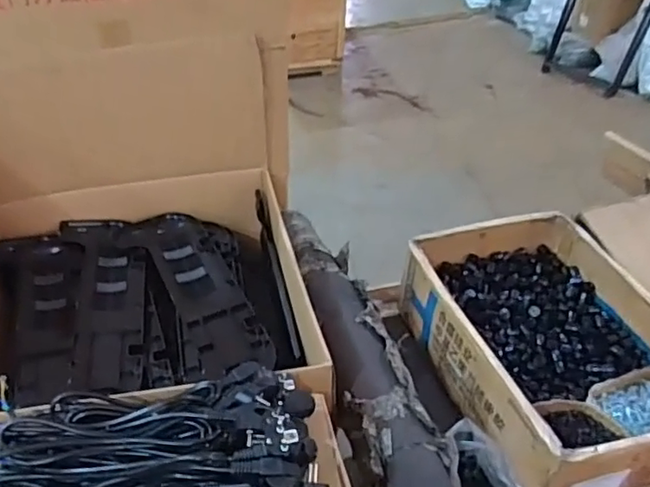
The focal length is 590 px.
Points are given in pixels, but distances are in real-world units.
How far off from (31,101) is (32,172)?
0.446 feet

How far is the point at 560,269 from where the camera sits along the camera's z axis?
4.192 ft

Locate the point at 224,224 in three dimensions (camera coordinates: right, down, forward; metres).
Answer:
(-0.212, -0.035, 1.215)

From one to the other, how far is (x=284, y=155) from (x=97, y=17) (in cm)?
41.3

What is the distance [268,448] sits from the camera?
55.6 centimetres

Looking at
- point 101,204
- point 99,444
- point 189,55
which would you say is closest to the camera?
point 99,444

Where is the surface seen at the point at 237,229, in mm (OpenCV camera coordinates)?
(-185, -24, 1213)

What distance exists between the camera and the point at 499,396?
925 mm

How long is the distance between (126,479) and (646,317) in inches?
37.90

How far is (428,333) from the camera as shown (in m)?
1.123

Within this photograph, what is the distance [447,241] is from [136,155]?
0.644 m

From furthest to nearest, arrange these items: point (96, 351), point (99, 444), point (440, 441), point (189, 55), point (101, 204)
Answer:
point (101, 204), point (189, 55), point (96, 351), point (440, 441), point (99, 444)

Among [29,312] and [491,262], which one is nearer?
[29,312]

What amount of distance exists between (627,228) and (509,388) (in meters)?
0.599

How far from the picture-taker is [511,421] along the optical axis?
0.902 metres

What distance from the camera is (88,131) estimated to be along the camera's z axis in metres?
1.107

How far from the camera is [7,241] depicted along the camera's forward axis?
3.619 ft

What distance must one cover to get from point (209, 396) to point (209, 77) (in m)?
0.628

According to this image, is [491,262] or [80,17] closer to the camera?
[80,17]

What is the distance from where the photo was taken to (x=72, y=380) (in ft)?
2.860

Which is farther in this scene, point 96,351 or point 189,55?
point 189,55

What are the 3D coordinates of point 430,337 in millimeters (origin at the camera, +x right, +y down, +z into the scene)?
(196, 184, 1119)

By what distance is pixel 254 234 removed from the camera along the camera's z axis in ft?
3.984
